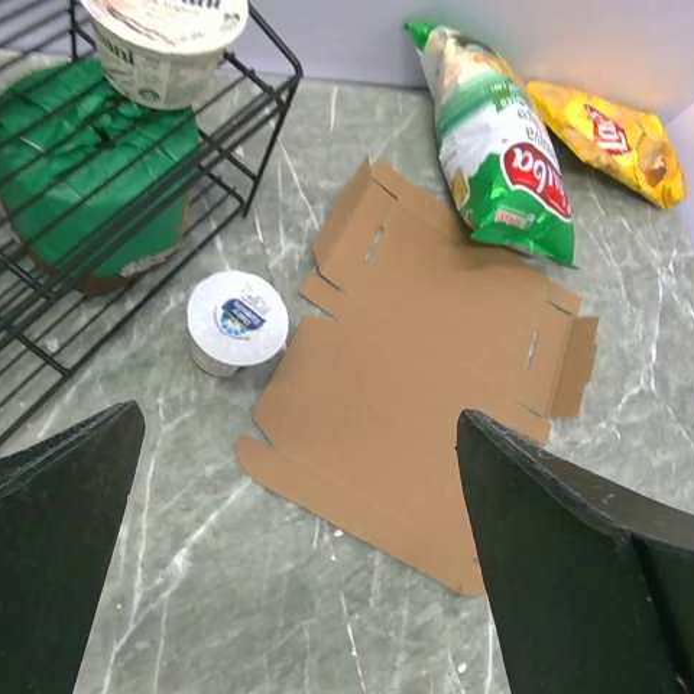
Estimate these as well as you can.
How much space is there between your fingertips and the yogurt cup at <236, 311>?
26.6 cm
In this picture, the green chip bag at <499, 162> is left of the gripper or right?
right
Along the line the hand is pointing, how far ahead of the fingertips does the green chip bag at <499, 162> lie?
38.4 cm
